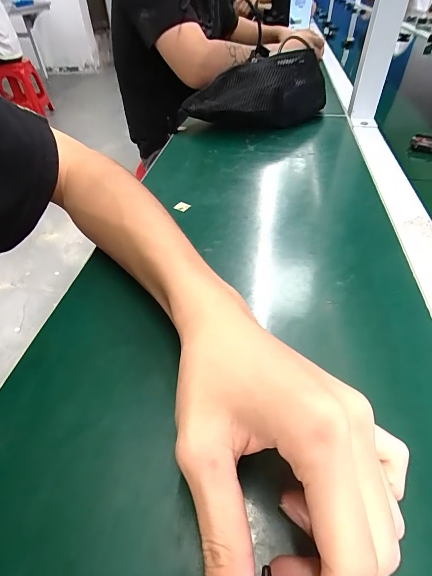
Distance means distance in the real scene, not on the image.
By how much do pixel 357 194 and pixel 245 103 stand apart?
0.255m

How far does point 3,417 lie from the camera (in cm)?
19.9

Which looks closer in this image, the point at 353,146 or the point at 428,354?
the point at 428,354

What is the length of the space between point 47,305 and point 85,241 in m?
0.440

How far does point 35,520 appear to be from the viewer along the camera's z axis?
159 mm

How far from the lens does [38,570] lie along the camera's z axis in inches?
5.77

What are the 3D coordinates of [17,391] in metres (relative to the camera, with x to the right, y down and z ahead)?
(-0.133, 0.069, 0.213)

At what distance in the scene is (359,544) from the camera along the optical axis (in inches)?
4.31

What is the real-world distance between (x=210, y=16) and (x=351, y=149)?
105.9 centimetres

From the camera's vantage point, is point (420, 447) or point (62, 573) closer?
point (62, 573)

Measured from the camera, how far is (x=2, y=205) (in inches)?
10.51

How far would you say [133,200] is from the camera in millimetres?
268

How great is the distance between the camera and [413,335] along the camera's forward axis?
0.769 ft

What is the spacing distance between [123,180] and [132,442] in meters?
0.222

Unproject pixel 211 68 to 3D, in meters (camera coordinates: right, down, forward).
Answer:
(-0.011, -0.510, 0.742)

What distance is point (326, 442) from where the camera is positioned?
115mm

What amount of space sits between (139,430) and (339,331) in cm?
15.7

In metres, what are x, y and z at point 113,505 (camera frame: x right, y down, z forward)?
(-0.052, 0.111, 0.163)

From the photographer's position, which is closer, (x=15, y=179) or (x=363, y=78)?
(x=15, y=179)

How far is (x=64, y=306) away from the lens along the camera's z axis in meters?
0.265

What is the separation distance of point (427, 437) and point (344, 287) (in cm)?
12.3

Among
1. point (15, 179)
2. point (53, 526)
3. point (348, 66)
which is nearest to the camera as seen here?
point (53, 526)

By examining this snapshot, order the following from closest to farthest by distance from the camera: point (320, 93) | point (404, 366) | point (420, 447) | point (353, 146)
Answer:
point (420, 447) < point (404, 366) < point (353, 146) < point (320, 93)
